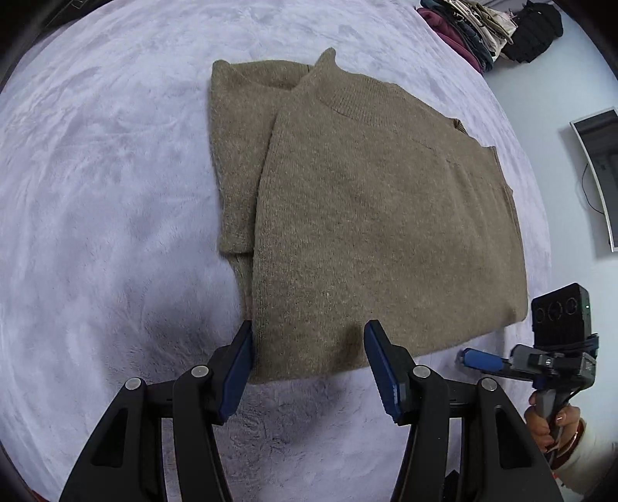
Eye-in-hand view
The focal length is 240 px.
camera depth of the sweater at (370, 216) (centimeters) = 16
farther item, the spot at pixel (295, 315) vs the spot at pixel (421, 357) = spot at pixel (421, 357)
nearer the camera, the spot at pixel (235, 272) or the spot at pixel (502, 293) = spot at pixel (235, 272)
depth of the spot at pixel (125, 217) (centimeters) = 11
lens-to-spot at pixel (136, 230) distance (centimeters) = 12
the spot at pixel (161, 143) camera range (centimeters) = 13
